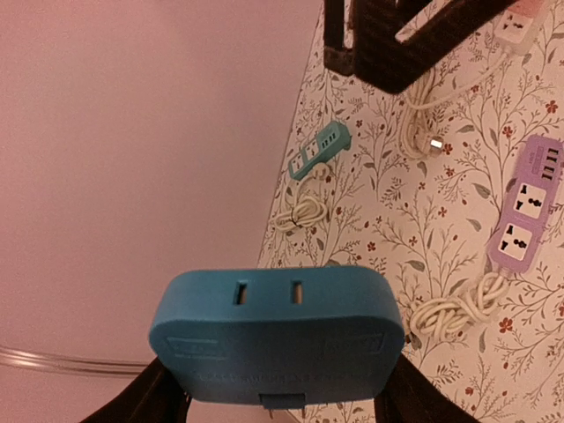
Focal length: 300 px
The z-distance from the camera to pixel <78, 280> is 524 millimeters.
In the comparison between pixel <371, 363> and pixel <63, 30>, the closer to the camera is pixel <371, 363>.
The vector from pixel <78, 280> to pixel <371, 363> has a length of 648 millimeters.
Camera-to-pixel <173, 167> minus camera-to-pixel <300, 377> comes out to 537 millimeters.
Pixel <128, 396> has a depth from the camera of 58 millimeters.
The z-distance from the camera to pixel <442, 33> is 65 millimeters.
